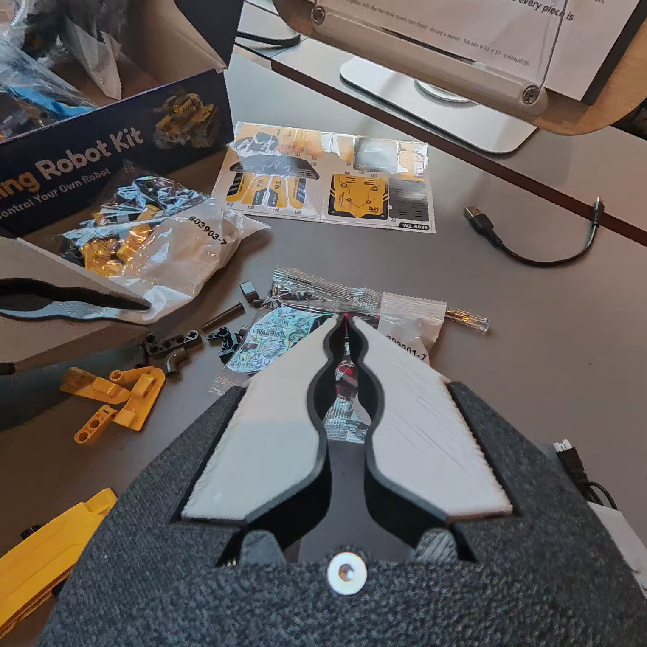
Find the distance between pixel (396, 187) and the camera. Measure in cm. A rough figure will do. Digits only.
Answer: 32
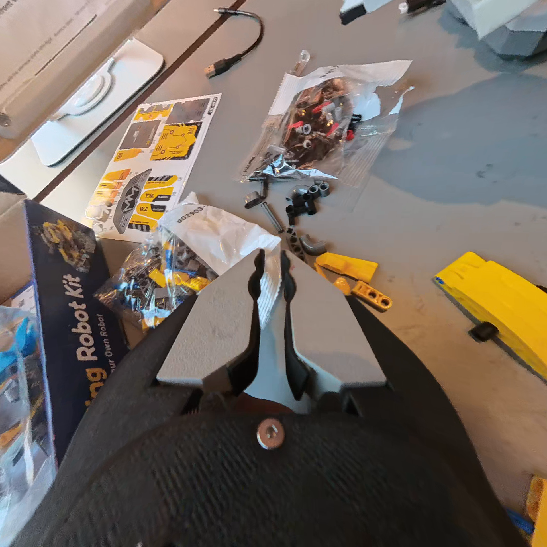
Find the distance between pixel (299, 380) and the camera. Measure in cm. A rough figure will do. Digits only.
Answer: 7
